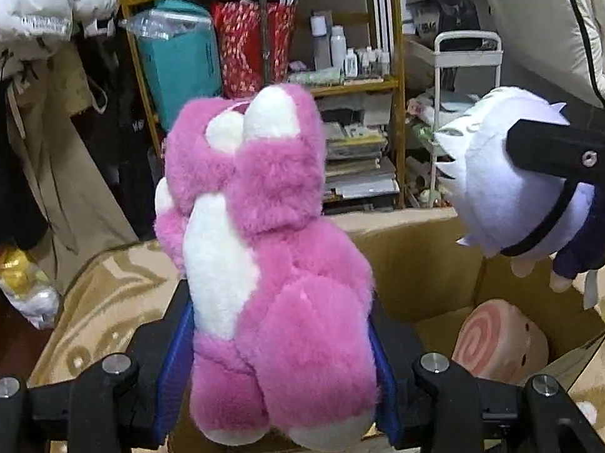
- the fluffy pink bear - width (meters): 0.05
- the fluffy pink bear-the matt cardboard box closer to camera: fluffy pink bear
